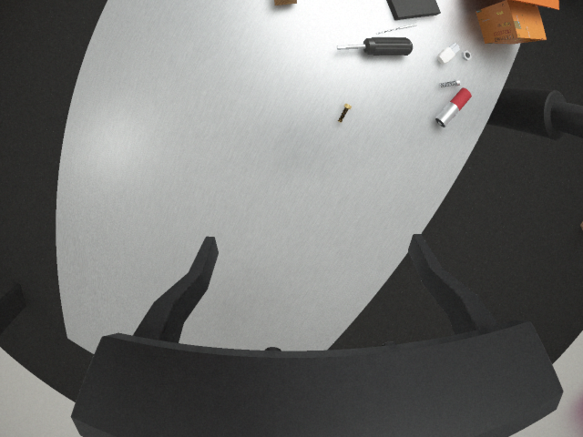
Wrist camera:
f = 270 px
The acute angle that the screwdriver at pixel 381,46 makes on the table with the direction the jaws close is 8 deg.
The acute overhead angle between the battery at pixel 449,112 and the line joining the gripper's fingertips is 49 deg.
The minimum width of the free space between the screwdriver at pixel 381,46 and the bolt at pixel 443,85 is 6 cm.
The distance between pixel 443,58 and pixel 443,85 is 4 cm.
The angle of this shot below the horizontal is 66 deg.
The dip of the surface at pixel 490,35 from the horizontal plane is 90 deg.
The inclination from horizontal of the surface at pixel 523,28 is 0 deg.
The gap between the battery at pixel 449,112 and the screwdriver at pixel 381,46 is 9 cm.
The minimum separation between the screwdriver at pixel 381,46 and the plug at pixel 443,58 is 4 cm.
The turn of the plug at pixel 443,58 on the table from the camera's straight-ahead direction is 46 deg.
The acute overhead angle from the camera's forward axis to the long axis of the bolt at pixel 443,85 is 73 deg.
